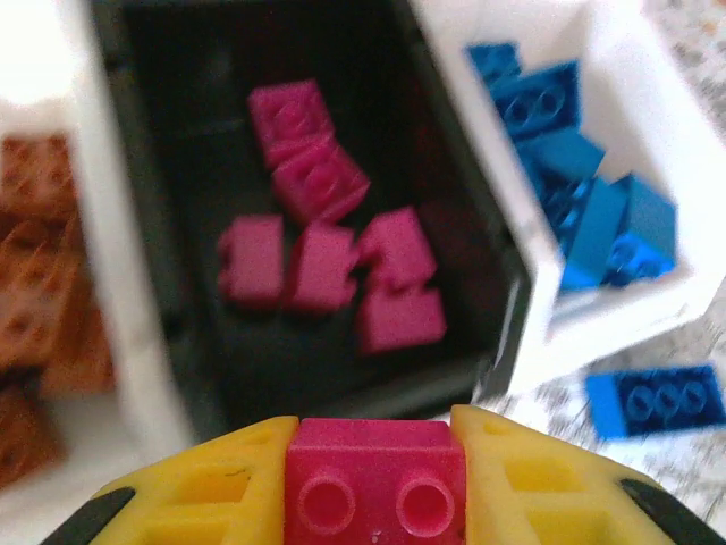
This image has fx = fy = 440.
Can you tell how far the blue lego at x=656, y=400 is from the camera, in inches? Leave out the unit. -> 8.4
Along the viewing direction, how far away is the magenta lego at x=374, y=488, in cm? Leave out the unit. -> 7.2
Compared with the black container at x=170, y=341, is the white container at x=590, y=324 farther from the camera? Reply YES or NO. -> YES
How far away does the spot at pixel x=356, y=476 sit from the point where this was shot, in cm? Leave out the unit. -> 7.2
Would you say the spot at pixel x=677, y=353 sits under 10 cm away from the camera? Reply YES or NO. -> NO
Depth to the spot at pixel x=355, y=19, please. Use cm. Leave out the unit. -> 18.8
